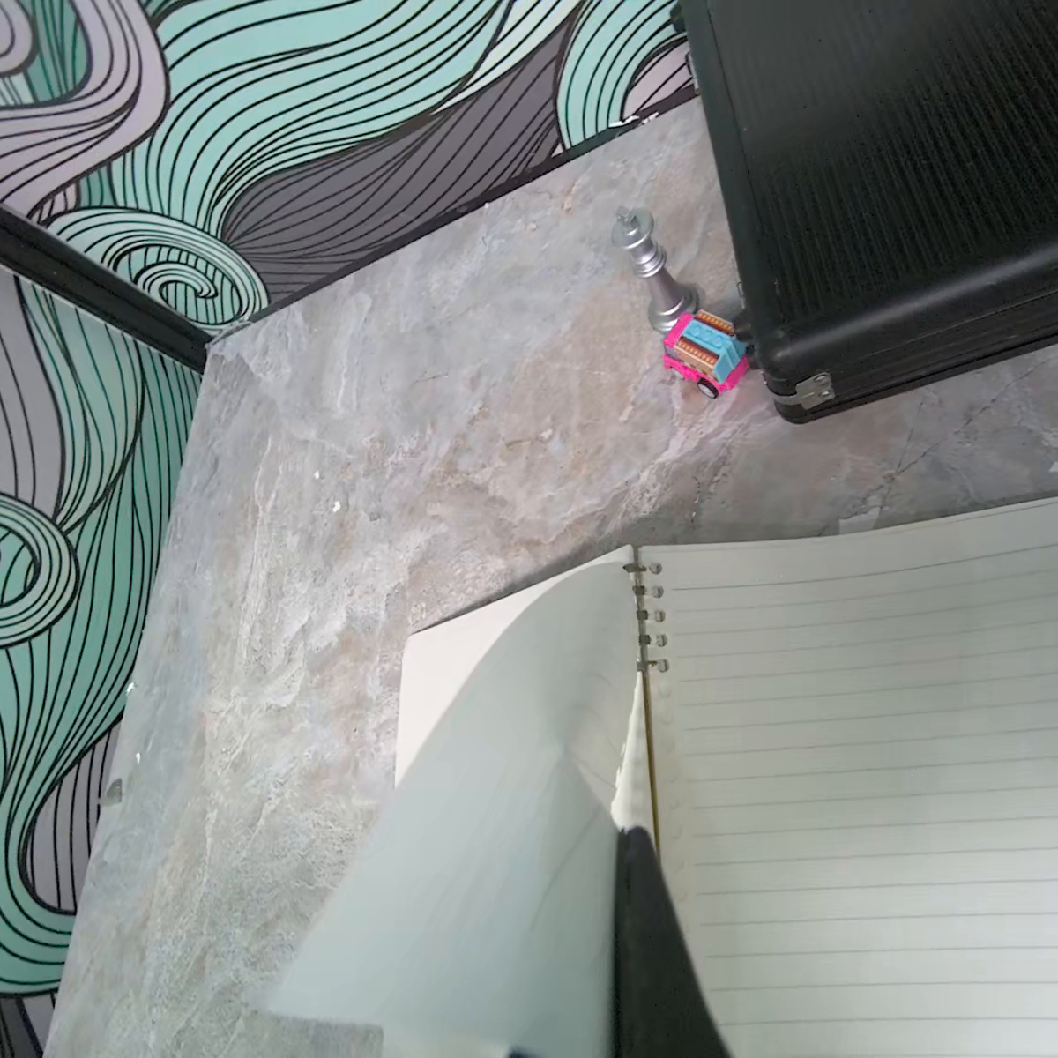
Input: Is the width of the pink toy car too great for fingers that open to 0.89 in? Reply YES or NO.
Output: YES
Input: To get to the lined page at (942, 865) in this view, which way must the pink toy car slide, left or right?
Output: right
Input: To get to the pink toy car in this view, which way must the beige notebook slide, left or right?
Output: left
